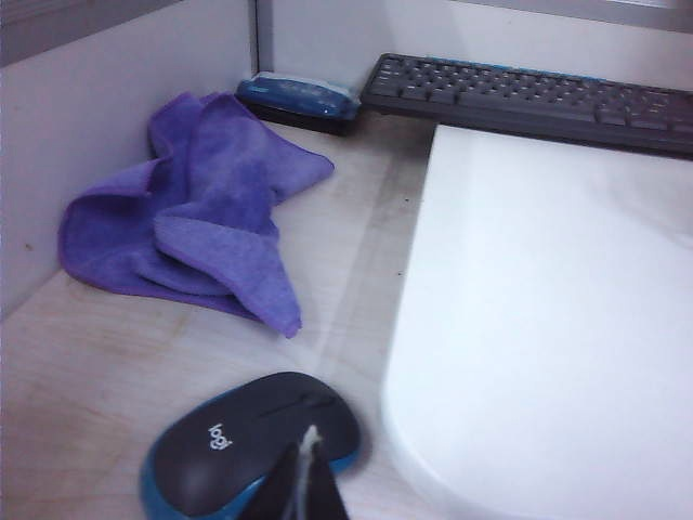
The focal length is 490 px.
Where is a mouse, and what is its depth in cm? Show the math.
Position in the image: (250, 445)
Opposite edges: (141, 495), (345, 403)
Size in the image = √((345 − 141)² + (495 − 403)²) = 224 px
Actual size ≈ 9.4 cm
Distance from the camera = focal length × actual size ÷ size in the image = 490 × 9.4 ÷ 224 = 20.6 cm
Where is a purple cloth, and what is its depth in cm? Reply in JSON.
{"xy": [196, 222], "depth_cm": 30.8}
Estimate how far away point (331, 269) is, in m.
0.349
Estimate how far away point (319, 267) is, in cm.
35.0
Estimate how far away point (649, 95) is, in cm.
46.1
